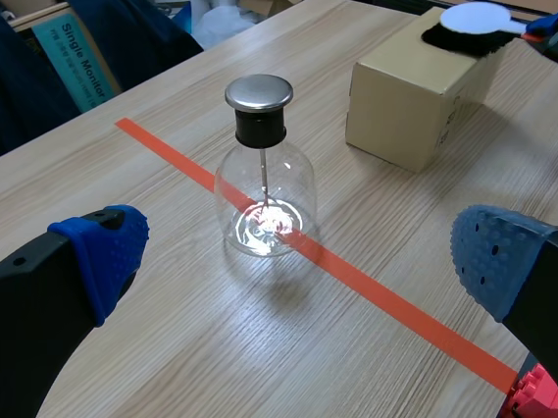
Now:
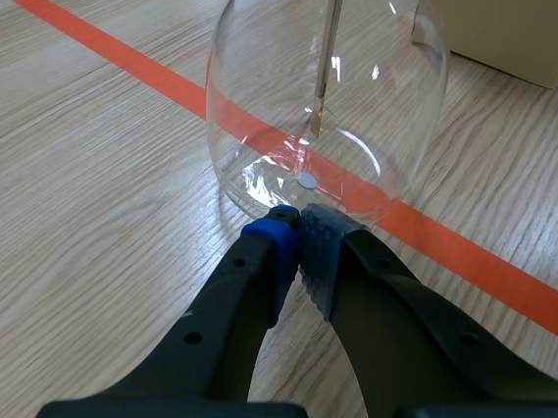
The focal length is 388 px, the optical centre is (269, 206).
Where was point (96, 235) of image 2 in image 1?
[166, 257]
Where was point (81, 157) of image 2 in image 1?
[158, 219]
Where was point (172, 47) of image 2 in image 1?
[204, 153]
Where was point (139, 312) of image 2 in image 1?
[186, 290]
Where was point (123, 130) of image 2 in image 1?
[178, 204]
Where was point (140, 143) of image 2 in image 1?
[186, 211]
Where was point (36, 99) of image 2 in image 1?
[133, 187]
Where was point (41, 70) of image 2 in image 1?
[134, 169]
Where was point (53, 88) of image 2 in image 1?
[141, 181]
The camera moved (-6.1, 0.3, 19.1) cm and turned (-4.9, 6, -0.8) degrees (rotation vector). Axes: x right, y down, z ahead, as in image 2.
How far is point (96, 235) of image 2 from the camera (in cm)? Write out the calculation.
Match in image 1: (166, 257)
Lens distortion: small
Corrected for the turn = (166, 257) rotated by (4.9, -6, 0.8) degrees = (122, 223)
Parallax in x = 122 − 96 = 26 px
Pixels from centre = 122 − 269 = -147 px
Depth = (focal length × move right − pixels from centre × move ahead) / parallax = (388 × (-6.1) − (-147) × 19.1) / 26 = (-2366.8 − (-2807.7)) / 26 = 440.9 / 26 = 17.0 cm
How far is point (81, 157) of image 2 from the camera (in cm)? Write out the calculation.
Match in image 1: (158, 219)
Lens distortion: small
Corrected for the turn = (158, 219) rotated by (4.9, -6, 0.8) degrees = (112, 184)
Parallax in x = 112 − 81 = 31 px
Pixels from centre = 112 − 269 = -157 px
Depth = (focal length × move right − pixels from centre × move ahead) / parallax = (388 × (-6.1) − (-157) × 19.1) / 31 = (-2366.8 − (-2998.7)) / 31 = 631.9 / 31 = 20.4 cm
